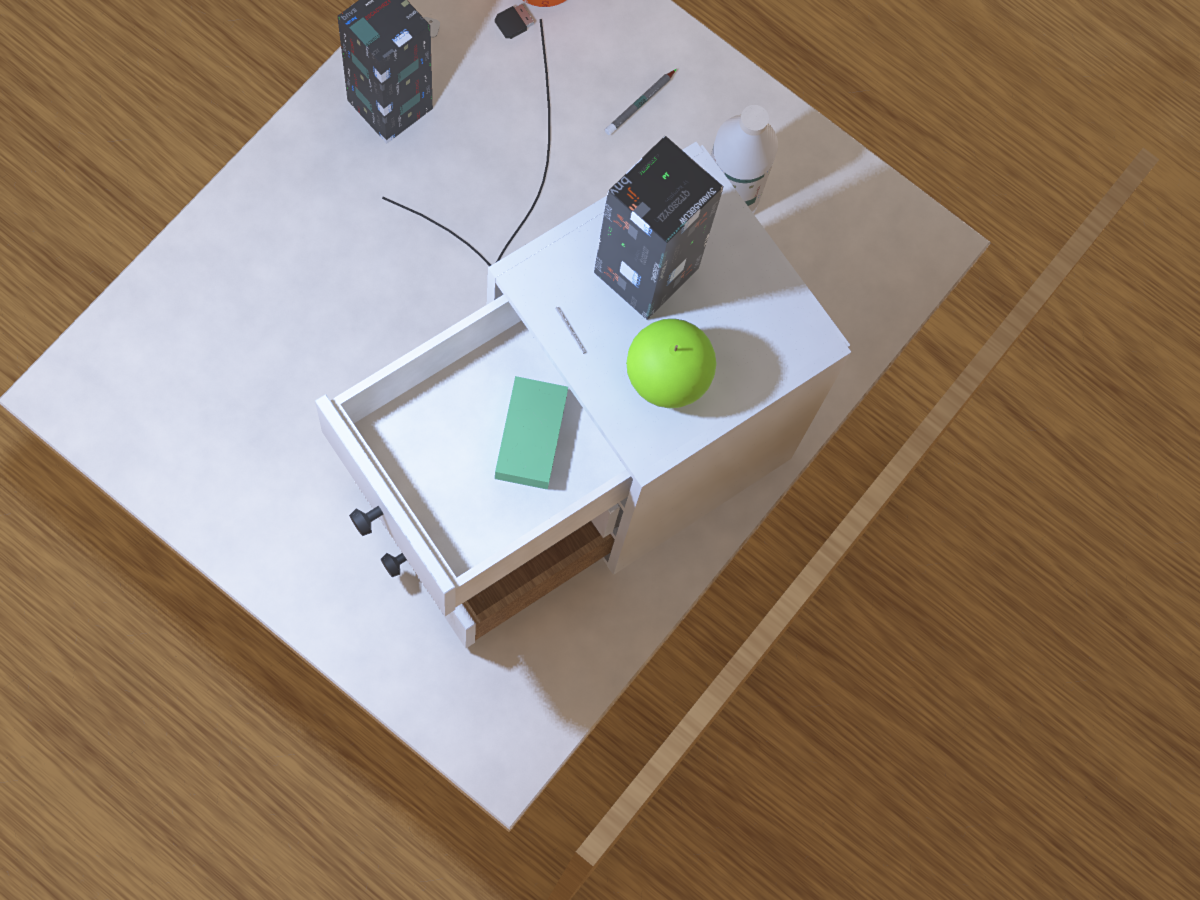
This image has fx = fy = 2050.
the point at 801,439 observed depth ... 223 cm
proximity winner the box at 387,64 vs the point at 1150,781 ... the box at 387,64
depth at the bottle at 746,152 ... 222 cm
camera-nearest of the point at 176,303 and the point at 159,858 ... the point at 176,303
